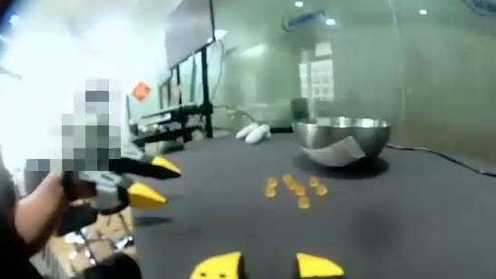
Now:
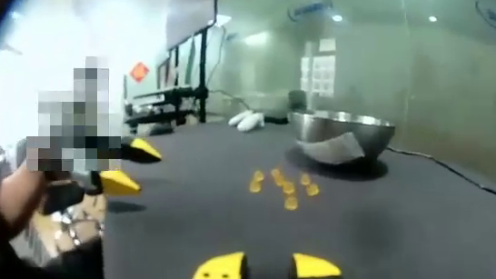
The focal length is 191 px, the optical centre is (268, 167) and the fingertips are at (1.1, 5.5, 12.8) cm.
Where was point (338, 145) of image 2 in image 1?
[340, 149]
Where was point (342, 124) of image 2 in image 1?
[343, 130]
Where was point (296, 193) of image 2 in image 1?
[306, 194]
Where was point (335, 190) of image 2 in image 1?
[342, 189]
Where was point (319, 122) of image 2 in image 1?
[322, 130]
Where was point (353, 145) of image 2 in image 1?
[354, 148]
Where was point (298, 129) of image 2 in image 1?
[303, 137]
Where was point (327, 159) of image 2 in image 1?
[332, 162]
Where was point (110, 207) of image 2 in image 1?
[136, 222]
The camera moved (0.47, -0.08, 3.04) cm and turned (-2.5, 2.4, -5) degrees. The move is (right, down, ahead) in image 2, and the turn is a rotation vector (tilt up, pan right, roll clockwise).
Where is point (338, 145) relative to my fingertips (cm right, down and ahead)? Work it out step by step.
Match in image 1: (340, 149)
Lens distortion: small
Corrected for the turn = (340, 149) rotated by (2.5, -2.4, 5) degrees = (333, 147)
Parallax in x = 333 - 338 = -5 px, too small to triangulate
Depth by eye ≈ 25.5 cm
Right of the camera ≈ 9.8 cm
Down from the camera ≈ -3.0 cm
Offset = (right, down, depth) - fingertips = (9.8, -3.0, 25.5) - (1.1, 5.5, 12.8) = (8.7, -8.5, 12.7) cm
Would closing now pinch that exact spot? no
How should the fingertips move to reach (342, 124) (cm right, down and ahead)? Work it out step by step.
Match in image 1: (343, 130)
Lens distortion: small
Corrected for the turn = (343, 130) rotated by (2.5, -2.4, 5) degrees = (338, 128)
Parallax in x = 338 - 342 = -4 px, too small to triangulate
Depth by eye ≈ 23.3 cm
Right of the camera ≈ 9.7 cm
Down from the camera ≈ -5.6 cm
Offset = (right, down, depth) - fingertips = (9.7, -5.6, 23.3) - (1.1, 5.5, 12.8) = (8.6, -11.1, 10.5) cm
Would closing now pinch that exact spot? no
